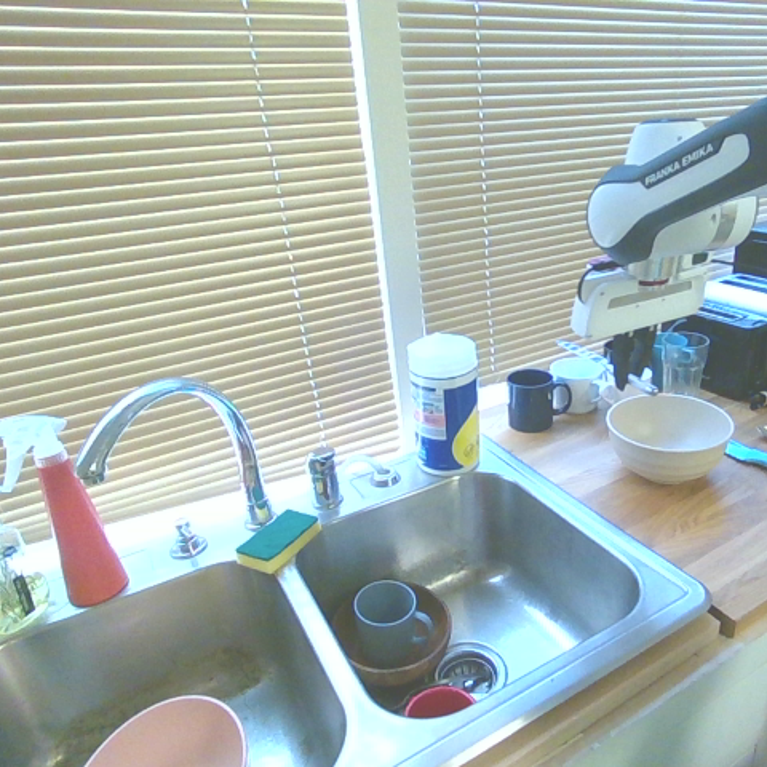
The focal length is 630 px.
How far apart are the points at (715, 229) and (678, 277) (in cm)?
16.5
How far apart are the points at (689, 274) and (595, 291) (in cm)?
14.1
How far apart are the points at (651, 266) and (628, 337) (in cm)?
11.2
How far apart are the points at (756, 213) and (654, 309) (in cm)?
19.7
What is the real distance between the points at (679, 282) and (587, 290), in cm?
14.4
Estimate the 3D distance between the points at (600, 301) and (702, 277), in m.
0.165
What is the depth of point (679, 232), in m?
0.629
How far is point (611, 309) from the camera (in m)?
0.782
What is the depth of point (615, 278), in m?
0.768
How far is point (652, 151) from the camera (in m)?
0.695
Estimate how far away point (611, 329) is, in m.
0.799
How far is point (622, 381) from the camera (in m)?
0.880
